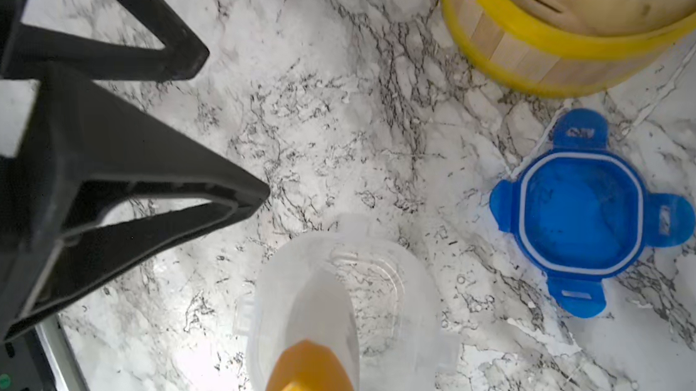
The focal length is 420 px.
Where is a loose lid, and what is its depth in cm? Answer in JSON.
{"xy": [583, 210], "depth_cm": 28.7}
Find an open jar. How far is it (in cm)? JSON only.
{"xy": [407, 304], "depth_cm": 29.7}
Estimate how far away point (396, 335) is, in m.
0.296
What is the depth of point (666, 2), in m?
0.237
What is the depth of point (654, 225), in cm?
27.5
